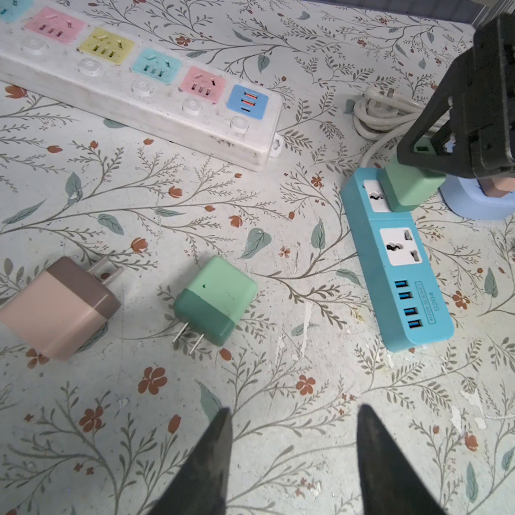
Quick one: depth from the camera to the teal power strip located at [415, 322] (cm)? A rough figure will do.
23 centimetres
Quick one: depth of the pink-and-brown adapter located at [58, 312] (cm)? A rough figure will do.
17 centimetres
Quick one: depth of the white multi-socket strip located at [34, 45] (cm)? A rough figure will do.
23 centimetres
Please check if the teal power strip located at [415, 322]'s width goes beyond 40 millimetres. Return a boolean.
True
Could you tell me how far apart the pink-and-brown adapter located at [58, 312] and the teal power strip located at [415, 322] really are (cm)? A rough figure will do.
24 centimetres
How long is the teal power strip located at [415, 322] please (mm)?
157 millimetres
